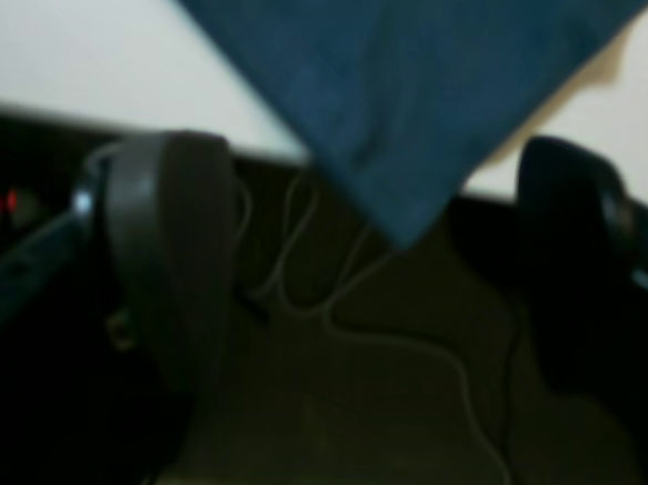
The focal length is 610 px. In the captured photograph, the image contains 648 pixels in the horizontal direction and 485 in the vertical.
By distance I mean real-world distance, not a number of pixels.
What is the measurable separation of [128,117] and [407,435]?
2.897 ft

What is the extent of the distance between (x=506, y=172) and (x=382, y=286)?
0.771 m

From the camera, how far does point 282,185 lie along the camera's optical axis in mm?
913

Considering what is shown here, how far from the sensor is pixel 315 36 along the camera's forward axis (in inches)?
6.54

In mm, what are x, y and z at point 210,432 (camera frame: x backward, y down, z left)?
(-954, 289, 169)

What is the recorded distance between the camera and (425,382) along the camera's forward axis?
95.6cm

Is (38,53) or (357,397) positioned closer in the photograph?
(38,53)

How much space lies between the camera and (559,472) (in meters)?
0.977

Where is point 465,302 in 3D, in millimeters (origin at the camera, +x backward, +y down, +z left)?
(-947, 94, -224)

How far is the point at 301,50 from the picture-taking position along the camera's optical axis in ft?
0.546

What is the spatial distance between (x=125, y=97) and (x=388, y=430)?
875mm

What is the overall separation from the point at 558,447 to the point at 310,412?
0.408 meters

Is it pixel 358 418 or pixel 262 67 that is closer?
pixel 262 67

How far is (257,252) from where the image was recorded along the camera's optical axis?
921 mm

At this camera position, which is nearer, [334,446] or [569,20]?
[569,20]

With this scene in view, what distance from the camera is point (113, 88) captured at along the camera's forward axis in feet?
0.560

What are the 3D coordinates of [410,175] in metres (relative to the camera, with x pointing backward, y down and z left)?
(-0.170, -0.019, -0.025)

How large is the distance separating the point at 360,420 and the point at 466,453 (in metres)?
0.181

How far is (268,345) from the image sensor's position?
94.1 centimetres

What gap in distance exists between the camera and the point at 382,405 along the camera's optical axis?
3.145 ft

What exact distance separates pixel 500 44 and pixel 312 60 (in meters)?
0.053
